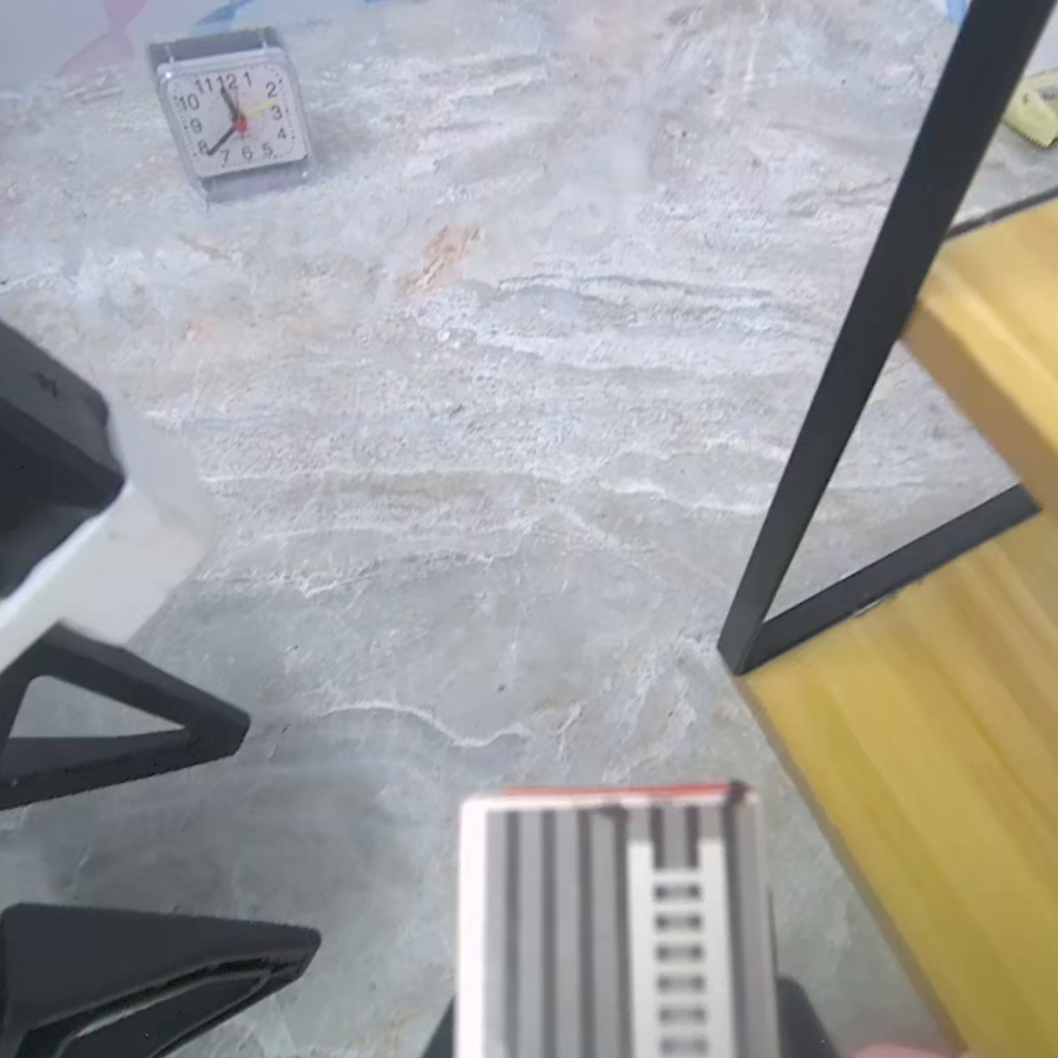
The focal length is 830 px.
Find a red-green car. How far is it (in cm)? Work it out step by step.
Pixel: (615, 996)
Opposite edges: (455, 1047), (781, 1038)
Apparent span = √((781 − 455)² + (1047 − 1038)²) = 326 px
Physical span ≈ 2.6 cm
Distance from the camera = focal length × physical span / apparent span = 830 × 2.6 / 326 = 6.6 cm
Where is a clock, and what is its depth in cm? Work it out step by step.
Pixel: (234, 110)
Opposite edges: (167, 124), (299, 95)
Apparent span = √((299 − 167)² + (124 − 95)²) = 135 px
Physical span ≈ 5.9 cm
Distance from the camera = focal length × physical span / apparent span = 830 × 5.9 / 135 = 36.3 cm
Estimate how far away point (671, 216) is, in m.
0.430
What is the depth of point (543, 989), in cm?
6.6
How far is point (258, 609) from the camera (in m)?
0.303
